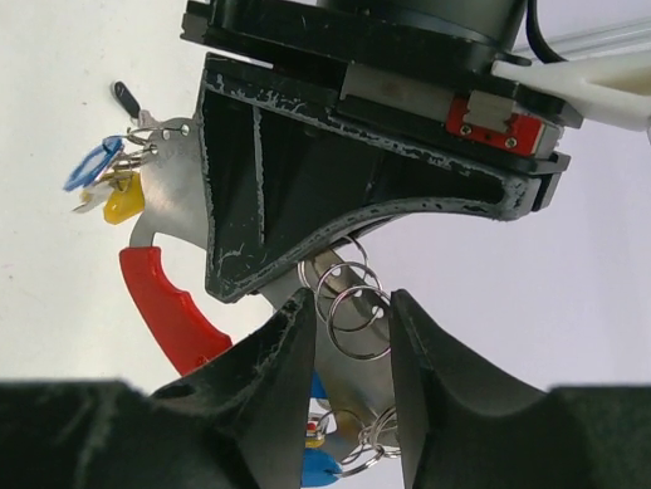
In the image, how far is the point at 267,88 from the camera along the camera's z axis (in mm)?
134

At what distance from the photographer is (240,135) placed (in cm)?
15.8

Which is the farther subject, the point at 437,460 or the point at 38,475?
the point at 437,460

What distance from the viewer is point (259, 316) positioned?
0.79m

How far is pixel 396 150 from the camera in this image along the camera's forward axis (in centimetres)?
11.8

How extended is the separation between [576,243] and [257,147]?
0.69 metres

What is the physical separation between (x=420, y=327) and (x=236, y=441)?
0.06 meters

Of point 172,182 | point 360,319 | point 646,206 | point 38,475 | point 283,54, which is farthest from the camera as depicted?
point 646,206

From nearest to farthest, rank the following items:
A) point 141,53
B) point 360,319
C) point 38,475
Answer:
point 38,475 → point 360,319 → point 141,53

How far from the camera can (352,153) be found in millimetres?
136

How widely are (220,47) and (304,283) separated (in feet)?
0.25

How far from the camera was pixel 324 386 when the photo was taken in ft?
0.55

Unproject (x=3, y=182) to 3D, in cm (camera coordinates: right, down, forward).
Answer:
(-27.2, -5.2, 42.8)

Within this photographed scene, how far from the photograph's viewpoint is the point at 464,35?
0.381ft

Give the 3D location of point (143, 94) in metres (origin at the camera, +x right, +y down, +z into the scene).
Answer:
(-0.217, -0.179, 0.597)

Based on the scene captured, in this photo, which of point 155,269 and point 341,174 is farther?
point 155,269

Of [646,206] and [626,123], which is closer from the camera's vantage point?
[626,123]

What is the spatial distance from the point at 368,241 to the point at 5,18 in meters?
0.57

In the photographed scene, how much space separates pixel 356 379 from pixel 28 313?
382 millimetres

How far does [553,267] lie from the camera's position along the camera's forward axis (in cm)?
71.5

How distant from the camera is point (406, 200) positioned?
0.12 meters

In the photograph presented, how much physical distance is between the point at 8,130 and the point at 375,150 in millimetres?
425

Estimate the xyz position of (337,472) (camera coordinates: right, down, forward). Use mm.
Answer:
(4, 77, 165)
